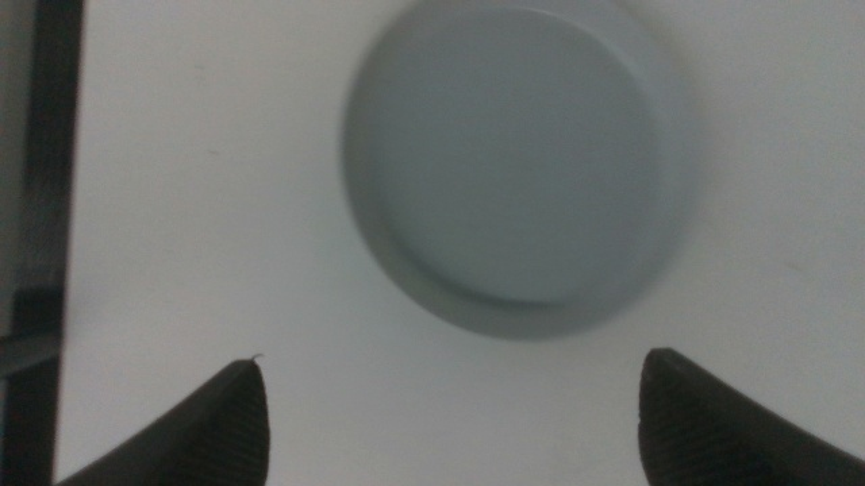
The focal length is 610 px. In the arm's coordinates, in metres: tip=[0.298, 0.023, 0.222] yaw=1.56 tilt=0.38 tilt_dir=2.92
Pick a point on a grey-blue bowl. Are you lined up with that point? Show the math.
Grey-blue bowl: at (514, 162)
Spot straight below the gripper: (415, 297)
Error right in the image ≈ 0.056 m
Error up in the image ≈ 0.069 m
Image right, in the arm's axes = (cos(yaw), sin(yaw)) = (cos(1.56), sin(1.56)) = (0.011, 1.000)
Image up, in the arm's axes = (-sin(yaw), cos(yaw)) = (-1.000, 0.011)
Move = error right × image right + error up × image up = 0.056 × (0.011, 1.000) + 0.069 × (-1.000, 0.011) = (-0.068, 0.057) m
Target = tip + move = (0.298, 0.023) + (-0.068, 0.057) = (0.230, 0.080) m
Distance to move = √((-0.068)² + 0.057²) = 0.089 m
Lined up (within 0.02 m)? 0.089 ≥ 0.02, so no
